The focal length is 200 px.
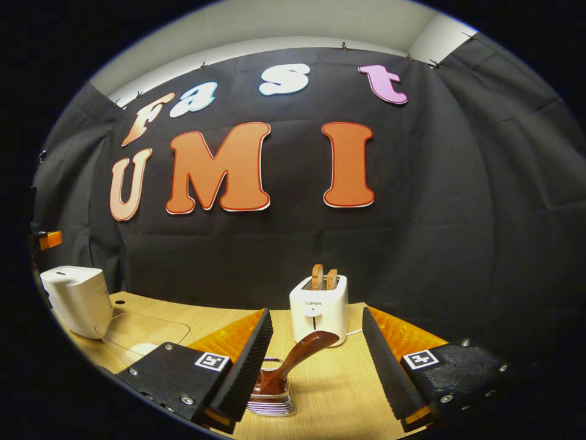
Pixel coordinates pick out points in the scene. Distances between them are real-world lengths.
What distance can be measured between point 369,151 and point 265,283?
60.7 centimetres

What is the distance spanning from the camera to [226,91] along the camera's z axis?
599 millimetres

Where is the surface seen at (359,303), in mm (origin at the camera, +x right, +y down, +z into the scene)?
(242, 354, 637)

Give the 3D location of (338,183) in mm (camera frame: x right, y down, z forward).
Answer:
(137, -127, 578)

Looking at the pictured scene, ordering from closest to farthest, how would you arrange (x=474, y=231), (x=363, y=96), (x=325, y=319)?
(x=325, y=319) → (x=474, y=231) → (x=363, y=96)

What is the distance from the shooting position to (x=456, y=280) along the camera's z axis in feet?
1.471

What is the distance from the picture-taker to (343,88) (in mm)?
574

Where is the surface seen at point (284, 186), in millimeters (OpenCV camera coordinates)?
(-26, -113, 581)

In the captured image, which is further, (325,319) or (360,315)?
(360,315)

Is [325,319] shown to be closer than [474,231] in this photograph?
Yes

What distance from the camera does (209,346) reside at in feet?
0.265

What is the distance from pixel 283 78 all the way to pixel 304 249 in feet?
2.476

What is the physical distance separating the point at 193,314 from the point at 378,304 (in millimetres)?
687

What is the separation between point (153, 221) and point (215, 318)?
43.9 cm

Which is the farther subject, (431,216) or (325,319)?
(431,216)

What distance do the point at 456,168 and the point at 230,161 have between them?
2.545ft

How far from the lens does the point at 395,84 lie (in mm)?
576

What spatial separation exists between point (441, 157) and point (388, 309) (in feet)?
2.218

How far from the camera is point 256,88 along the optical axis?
23.27 inches

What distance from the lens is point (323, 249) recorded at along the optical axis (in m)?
0.605

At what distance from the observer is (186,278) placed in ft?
1.997

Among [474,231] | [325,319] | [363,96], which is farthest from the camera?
[363,96]

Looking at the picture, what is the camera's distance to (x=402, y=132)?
0.570 metres
